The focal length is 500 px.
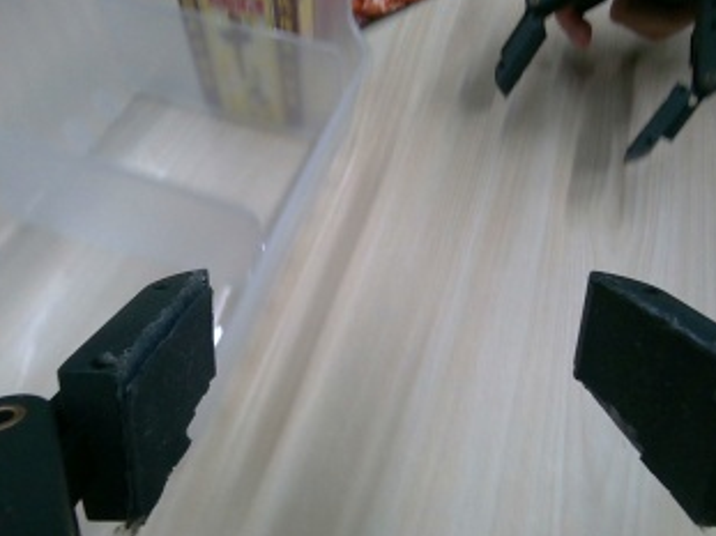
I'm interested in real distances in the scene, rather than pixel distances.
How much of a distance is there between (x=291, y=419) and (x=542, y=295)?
13.1 cm

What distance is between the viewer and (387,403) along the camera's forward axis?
0.206 meters

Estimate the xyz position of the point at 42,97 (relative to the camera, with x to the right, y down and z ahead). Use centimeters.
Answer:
(-15.0, -8.1, 23.4)

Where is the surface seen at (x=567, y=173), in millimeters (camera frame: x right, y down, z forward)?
(119, -53, 284)

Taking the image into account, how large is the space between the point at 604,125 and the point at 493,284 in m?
0.145

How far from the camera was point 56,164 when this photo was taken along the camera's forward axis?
186 mm

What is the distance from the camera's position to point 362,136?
11.27 inches

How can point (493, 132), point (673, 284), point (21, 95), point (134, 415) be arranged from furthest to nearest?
1. point (493, 132)
2. point (673, 284)
3. point (21, 95)
4. point (134, 415)

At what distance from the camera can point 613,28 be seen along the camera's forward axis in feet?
1.186

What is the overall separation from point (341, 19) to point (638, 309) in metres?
0.215

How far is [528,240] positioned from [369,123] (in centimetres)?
11.3

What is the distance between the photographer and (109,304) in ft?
0.713

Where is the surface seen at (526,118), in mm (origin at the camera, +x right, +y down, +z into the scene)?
(102, -91, 305)

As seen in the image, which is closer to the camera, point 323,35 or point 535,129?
point 323,35

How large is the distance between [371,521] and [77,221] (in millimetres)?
177

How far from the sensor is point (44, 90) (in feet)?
0.766

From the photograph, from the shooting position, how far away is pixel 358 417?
20.3cm

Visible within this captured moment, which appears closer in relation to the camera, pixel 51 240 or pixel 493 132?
pixel 51 240

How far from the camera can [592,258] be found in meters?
0.254

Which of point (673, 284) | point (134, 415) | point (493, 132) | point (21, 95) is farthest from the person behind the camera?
point (493, 132)

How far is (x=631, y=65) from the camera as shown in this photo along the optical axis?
34.1 cm

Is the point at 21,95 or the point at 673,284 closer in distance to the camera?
the point at 21,95

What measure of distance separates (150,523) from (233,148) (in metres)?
0.184
